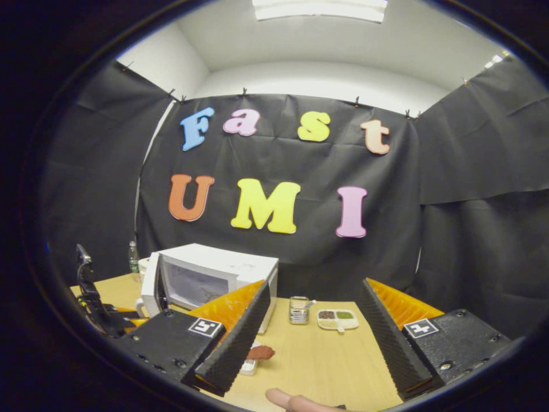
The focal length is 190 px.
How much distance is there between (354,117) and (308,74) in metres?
0.763

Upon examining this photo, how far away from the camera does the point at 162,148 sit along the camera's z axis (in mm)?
1054

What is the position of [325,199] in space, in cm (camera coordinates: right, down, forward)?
(27.3, -3.7, 94.8)

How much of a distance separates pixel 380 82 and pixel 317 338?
209.4 centimetres

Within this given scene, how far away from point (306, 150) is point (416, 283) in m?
1.063

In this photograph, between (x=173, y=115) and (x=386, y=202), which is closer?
(x=386, y=202)

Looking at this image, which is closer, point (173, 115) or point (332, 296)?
point (332, 296)

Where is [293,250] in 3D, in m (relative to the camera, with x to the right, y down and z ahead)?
(0.093, 0.266, 0.937)

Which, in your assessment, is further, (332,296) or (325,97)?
(325,97)

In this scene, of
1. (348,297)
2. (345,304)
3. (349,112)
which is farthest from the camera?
(349,112)

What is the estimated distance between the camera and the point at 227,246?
3.320 feet

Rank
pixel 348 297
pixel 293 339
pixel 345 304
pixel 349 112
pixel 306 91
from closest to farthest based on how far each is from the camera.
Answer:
pixel 293 339
pixel 345 304
pixel 348 297
pixel 349 112
pixel 306 91

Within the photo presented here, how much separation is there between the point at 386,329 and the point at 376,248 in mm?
931

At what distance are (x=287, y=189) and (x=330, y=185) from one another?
23.7cm

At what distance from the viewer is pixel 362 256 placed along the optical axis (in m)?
0.854

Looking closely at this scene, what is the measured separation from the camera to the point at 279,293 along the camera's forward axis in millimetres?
898

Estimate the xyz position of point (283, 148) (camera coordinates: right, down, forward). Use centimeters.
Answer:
(4.2, -38.4, 103.2)

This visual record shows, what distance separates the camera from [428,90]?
958 mm

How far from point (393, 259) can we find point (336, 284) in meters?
0.351

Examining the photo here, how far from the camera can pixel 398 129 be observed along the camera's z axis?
0.890 metres

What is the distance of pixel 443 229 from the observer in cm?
57.5

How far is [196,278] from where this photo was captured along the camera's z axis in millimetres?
742

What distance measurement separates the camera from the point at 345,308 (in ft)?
2.229
